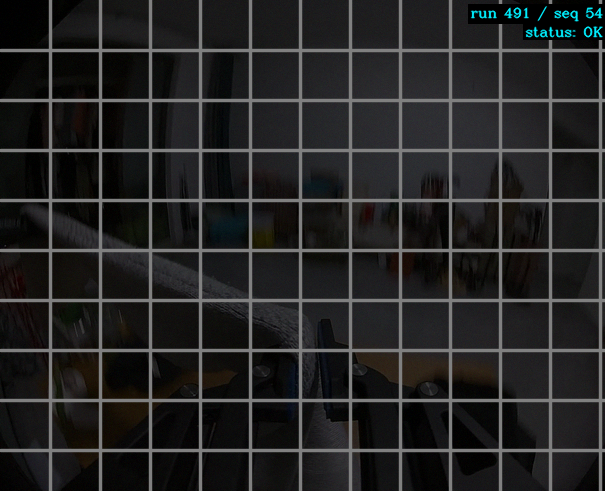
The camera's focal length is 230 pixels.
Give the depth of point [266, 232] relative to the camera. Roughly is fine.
approx. 2.4 m

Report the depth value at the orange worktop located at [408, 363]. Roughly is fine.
approx. 0.5 m

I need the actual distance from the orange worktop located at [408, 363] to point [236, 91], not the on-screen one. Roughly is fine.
approx. 3.3 m

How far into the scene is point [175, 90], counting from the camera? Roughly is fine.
approx. 1.7 m

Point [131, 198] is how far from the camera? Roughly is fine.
approx. 1.8 m

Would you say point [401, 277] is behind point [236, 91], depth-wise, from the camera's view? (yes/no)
no

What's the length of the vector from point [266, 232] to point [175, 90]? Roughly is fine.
approx. 2.0 m

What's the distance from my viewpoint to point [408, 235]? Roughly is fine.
approx. 2.1 m

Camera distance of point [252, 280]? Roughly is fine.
approx. 1.8 m

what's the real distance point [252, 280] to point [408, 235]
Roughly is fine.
approx. 1.5 m

